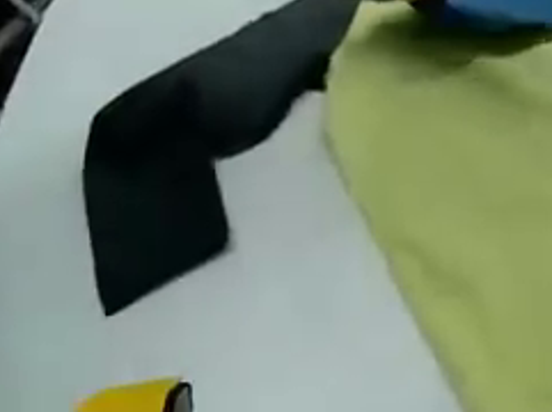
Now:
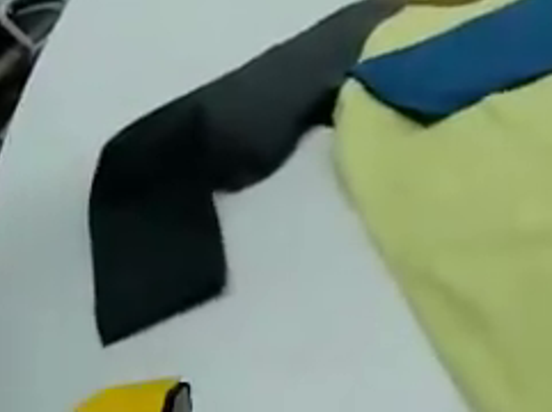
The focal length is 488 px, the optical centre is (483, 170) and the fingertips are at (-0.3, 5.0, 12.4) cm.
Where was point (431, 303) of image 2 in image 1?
[415, 274]
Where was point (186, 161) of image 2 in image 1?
[176, 129]
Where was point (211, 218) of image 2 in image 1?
[210, 182]
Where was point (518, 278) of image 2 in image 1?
[502, 248]
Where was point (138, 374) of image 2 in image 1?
[138, 360]
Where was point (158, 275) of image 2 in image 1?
[154, 244]
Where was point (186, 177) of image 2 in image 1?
[179, 144]
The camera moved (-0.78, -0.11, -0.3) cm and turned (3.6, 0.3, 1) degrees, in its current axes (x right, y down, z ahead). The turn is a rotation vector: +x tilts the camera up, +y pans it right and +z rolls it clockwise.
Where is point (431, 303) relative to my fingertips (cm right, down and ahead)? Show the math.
Match in image 1: (415, 274)
Lens distortion: small
With the camera's turn undone = (415, 274) rotated by (-3.6, -0.3, -1) degrees = (413, 308)
Shift in x = 413 - 431 = -18 px
Pixels from centre = 413 - 483 = -70 px
Depth = (focal length * move right - pixels from centre * move ahead) / shift = (488 * (-0.78) - (-70) * (-0.3)) / (-18) = (-380.64 - 21) / (-18) = -401.64 / (-18) = 22.3 cm
Right of the camera: about -2.4 cm
Down from the camera: about 6.3 cm
From the fingertips = (right, down, depth) - fingertips = (-2.4, 6.3, 22.3) - (-0.3, 5.0, 12.4) = (-2.1, 1.3, 9.9) cm
If I closed now, would that point be between the fingertips? no
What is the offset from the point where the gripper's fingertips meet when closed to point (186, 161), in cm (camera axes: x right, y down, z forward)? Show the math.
Match in image 1: (176, 129)
Lens distortion: too large to triangulate
Estimated depth: about 27.4 cm
Right of the camera: about -19.2 cm
Down from the camera: about -0.6 cm
From the fingertips = (right, down, depth) - fingertips = (-19.2, -0.6, 27.4) - (-0.3, 5.0, 12.4) = (-18.9, -5.6, 15.0) cm
If I closed now, would that point be between the fingertips? no
